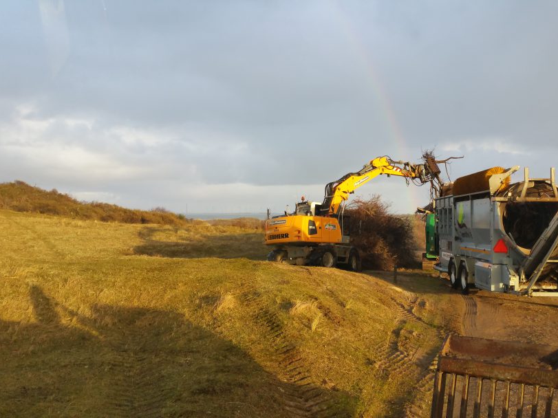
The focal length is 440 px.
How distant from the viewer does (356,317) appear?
30.0 feet

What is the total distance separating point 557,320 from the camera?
377 inches

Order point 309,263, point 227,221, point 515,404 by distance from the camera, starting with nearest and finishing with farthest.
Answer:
1. point 515,404
2. point 309,263
3. point 227,221

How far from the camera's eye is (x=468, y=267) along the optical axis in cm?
1268

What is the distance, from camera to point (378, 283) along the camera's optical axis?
1440 cm

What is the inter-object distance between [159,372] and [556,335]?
738cm

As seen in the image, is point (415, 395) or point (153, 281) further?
point (153, 281)

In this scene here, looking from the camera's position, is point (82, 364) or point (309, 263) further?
point (309, 263)

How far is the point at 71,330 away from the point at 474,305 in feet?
31.4

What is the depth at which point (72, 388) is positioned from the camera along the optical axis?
5595 mm

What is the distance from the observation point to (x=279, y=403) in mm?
5196

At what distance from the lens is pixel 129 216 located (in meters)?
46.2

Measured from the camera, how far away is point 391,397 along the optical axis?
5.55 meters

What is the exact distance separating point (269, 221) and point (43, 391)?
13.4 m

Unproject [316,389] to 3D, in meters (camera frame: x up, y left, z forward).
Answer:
(-2.33, -0.49, 5.71)

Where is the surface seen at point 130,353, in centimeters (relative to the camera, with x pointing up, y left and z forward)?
(-224, 229, 711)

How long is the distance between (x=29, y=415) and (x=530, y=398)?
5759mm

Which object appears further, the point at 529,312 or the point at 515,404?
the point at 529,312

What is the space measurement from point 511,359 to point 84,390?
16.0ft

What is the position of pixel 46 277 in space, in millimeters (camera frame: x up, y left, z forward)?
(-1526, 5147, 10334)

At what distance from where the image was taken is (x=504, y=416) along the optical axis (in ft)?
12.0

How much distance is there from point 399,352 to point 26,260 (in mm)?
13704

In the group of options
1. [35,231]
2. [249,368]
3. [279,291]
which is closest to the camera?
[249,368]
